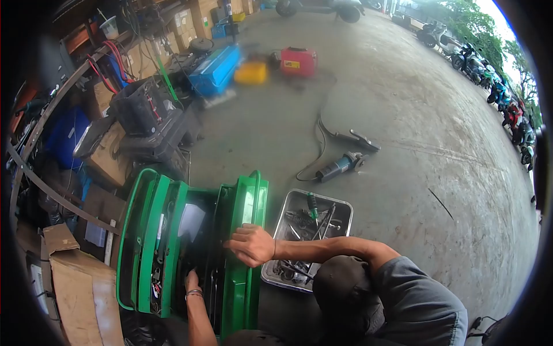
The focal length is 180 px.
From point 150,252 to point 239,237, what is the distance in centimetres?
39.3

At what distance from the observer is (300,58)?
1188mm

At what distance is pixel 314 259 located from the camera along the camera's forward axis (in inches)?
14.39

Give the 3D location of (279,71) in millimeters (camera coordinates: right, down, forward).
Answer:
(14, -794, 1259)

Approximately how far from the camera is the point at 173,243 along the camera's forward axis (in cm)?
53.3

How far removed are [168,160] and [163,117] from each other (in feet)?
0.62

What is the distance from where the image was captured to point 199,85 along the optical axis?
1.06 metres

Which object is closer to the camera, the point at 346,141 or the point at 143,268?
the point at 143,268

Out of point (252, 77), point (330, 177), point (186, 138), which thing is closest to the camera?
point (330, 177)

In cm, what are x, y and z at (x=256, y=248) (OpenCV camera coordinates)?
(-4.7, 17.6, 38.1)

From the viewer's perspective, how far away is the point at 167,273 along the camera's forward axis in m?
0.45

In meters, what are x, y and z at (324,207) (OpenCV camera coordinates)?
(0.192, 0.143, 0.696)

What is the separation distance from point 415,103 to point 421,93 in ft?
1.02

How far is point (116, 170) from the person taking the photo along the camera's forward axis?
0.63 meters

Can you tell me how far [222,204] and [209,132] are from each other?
22.53 inches

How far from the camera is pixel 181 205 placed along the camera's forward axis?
23.91 inches

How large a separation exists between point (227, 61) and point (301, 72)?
2.016 ft

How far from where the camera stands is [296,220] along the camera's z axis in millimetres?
686

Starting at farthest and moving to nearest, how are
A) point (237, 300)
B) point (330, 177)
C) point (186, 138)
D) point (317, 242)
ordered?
point (186, 138), point (330, 177), point (237, 300), point (317, 242)

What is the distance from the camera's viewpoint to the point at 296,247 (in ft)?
1.31

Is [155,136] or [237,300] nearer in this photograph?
[237,300]

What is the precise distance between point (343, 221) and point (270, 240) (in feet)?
1.22

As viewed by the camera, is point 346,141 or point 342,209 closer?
point 342,209
